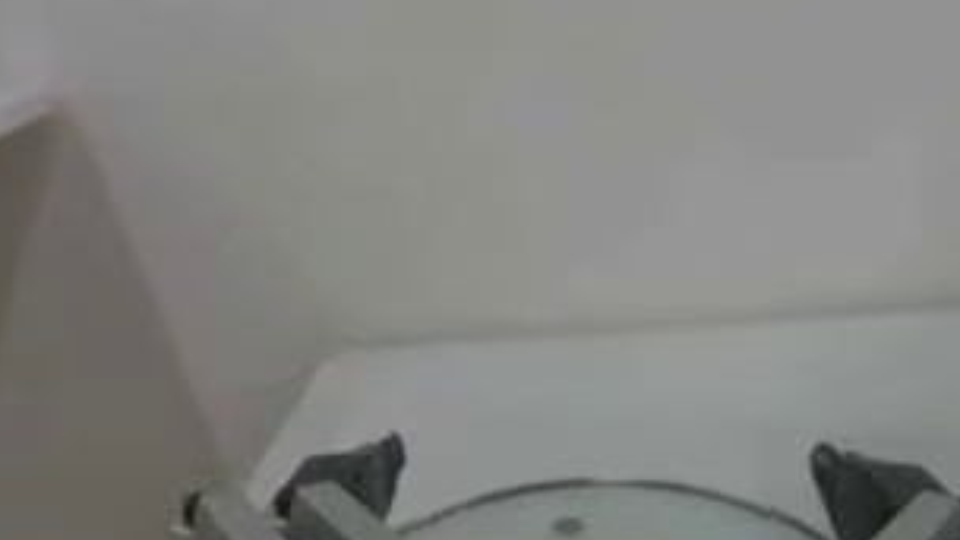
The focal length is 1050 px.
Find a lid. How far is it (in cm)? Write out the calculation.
Location: (563, 519)
Edge pixels: (431, 517), (800, 522)
Size in pixels = √((800 - 431)² + (522 - 517)²) = 369 px
Real size ≈ 18.3 cm
Depth = focal length × real size / size in pixels = 1050 × 18.3 / 369 = 52.1 cm
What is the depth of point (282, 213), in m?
0.708
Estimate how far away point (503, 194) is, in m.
0.684
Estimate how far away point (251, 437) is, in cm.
76.9
